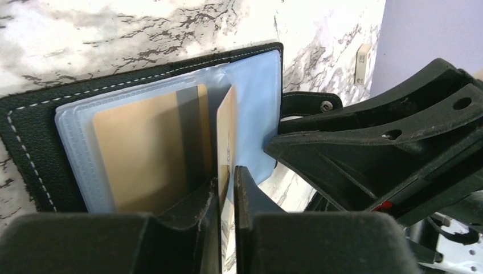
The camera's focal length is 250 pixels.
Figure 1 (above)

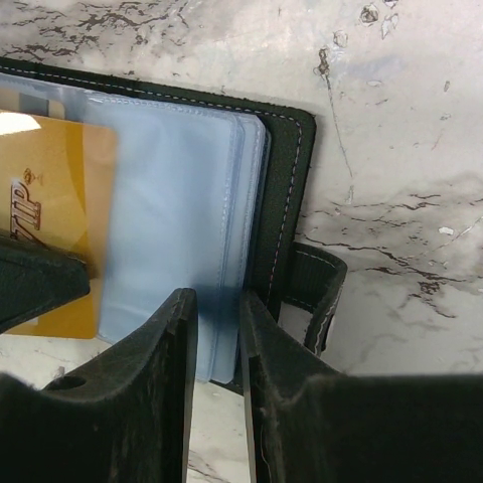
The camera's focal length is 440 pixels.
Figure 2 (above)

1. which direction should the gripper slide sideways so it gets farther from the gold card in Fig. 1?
right
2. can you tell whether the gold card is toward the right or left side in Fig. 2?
left
